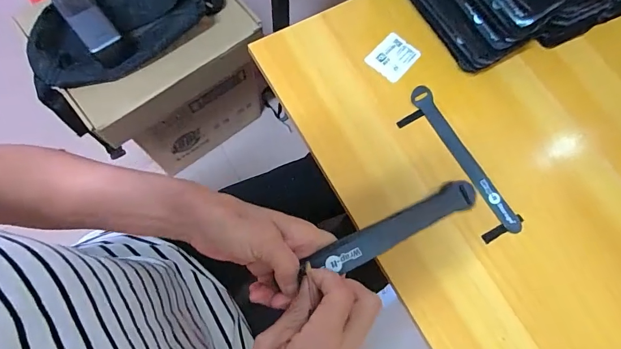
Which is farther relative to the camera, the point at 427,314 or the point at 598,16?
the point at 598,16

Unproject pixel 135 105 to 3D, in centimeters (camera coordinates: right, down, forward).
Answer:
(-27.6, -10.9, 59.9)

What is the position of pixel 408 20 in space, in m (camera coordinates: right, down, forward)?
(0.128, -0.201, 0.496)

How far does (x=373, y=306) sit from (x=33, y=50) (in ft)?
2.108

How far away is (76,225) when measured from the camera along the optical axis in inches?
12.46

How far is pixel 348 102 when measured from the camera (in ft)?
1.531

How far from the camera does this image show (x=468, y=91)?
1.618 ft

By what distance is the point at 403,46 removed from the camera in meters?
0.490

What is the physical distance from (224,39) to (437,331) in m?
0.535

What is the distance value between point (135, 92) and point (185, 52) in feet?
0.341

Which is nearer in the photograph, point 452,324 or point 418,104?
point 452,324

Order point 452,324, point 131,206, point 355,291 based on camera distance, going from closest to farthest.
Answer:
point 355,291 → point 131,206 → point 452,324

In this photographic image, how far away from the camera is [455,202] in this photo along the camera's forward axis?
13.78 inches

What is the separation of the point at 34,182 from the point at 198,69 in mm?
389

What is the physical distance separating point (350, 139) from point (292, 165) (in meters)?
0.121

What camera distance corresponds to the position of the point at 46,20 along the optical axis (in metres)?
0.614

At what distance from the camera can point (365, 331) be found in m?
0.249

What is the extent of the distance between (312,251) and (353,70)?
267 mm

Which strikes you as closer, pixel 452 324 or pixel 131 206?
pixel 131 206

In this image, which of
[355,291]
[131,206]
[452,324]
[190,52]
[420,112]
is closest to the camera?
[355,291]

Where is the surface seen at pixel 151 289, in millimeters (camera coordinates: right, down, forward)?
(-138, 100, 329)

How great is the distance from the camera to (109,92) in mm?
610

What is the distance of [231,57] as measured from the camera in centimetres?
65.8
